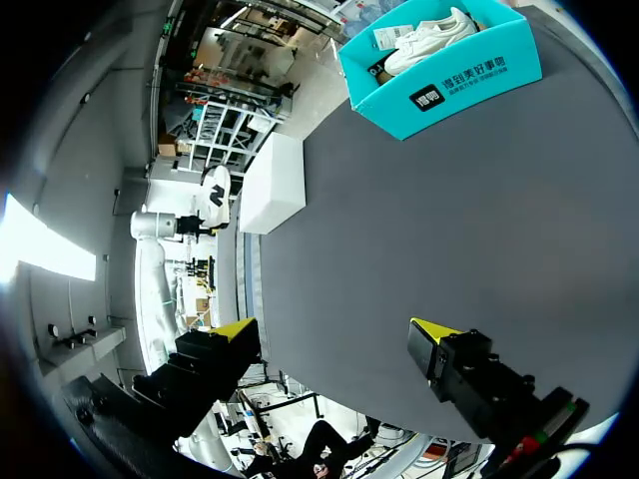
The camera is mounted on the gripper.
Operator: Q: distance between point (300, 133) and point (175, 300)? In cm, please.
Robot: 252 centimetres
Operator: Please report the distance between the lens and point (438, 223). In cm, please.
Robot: 36 centimetres
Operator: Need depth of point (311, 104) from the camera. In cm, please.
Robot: 244 centimetres
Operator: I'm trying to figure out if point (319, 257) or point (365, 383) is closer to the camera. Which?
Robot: point (365, 383)
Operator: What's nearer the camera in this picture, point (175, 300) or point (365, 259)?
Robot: point (365, 259)
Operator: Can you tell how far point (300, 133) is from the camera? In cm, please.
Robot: 258 centimetres
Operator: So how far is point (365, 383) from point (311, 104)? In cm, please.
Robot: 309 centimetres
